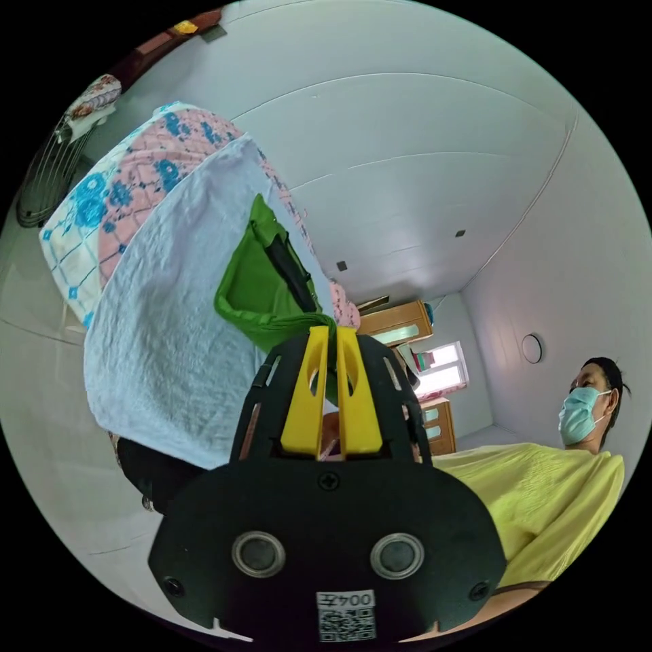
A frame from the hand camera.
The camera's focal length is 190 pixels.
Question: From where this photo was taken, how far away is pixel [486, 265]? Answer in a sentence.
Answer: Pixel [486, 265] lies at roughly 249.5 centimetres from the camera.

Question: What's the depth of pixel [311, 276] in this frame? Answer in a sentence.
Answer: The camera is separated from pixel [311, 276] by 109.4 centimetres.

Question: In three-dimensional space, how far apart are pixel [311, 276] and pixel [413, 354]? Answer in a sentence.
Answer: The actual distance between pixel [311, 276] and pixel [413, 354] is close to 290.0 centimetres.

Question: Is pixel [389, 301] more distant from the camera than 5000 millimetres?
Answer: nope

